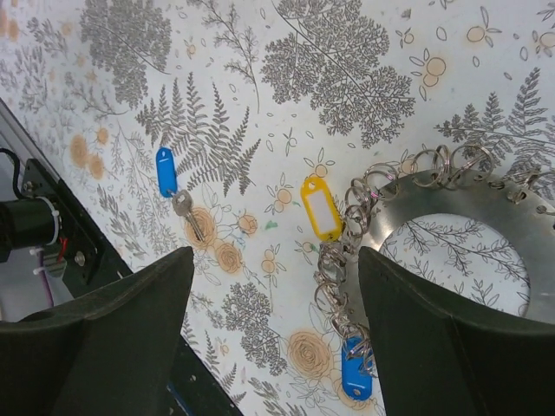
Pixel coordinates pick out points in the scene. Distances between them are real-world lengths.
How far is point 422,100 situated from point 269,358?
0.766 ft

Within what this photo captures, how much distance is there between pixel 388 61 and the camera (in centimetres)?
21.2

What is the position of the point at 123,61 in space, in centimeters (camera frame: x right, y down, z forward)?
(-15.9, -15.6, 34.9)

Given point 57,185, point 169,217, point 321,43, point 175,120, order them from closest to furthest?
point 321,43 < point 175,120 < point 169,217 < point 57,185

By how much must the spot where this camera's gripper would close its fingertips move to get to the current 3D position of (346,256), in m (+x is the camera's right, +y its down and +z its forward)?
(0.050, 0.013, 0.091)

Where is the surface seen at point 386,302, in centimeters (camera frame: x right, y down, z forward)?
(3.5, 3.0, 11.1)

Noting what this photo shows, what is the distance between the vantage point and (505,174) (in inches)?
7.35

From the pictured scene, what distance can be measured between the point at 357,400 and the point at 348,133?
0.197 meters

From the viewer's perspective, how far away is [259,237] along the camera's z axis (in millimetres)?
283

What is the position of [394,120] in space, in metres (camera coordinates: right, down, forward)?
(0.073, -0.058, 0.214)

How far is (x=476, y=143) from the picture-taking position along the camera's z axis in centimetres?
19.2

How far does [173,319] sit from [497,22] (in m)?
0.217

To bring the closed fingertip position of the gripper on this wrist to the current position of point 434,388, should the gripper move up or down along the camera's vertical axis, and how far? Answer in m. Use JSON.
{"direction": "down", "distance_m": 0.021}

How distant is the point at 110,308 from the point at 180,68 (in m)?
0.278

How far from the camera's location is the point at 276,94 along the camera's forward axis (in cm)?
25.8

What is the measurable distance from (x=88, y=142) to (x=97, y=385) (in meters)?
0.395

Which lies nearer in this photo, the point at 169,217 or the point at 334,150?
the point at 334,150

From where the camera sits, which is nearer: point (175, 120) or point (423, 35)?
point (423, 35)

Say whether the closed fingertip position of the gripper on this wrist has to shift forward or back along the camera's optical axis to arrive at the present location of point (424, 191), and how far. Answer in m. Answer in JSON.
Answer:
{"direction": "forward", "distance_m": 0.060}

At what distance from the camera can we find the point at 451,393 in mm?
70

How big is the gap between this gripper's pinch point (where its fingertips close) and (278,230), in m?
0.123

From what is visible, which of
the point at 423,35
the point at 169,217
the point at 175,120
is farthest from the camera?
the point at 169,217

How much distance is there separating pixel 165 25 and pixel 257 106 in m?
0.132

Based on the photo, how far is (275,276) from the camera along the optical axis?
279mm

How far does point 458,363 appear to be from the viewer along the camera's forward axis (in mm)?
67

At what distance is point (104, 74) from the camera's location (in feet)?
1.209
